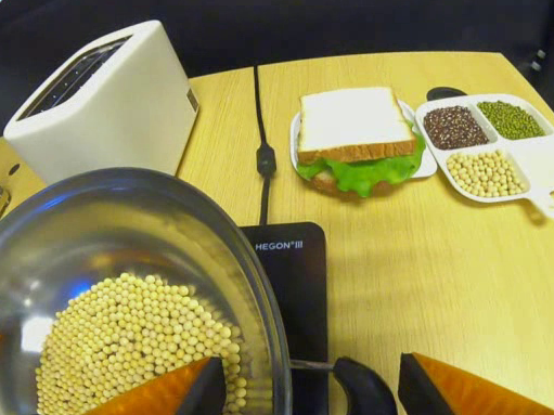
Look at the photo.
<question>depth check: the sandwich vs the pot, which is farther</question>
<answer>the sandwich</answer>
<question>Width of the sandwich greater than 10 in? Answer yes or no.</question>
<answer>no</answer>
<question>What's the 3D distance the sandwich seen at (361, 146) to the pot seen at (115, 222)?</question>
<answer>about 8.1 in</answer>
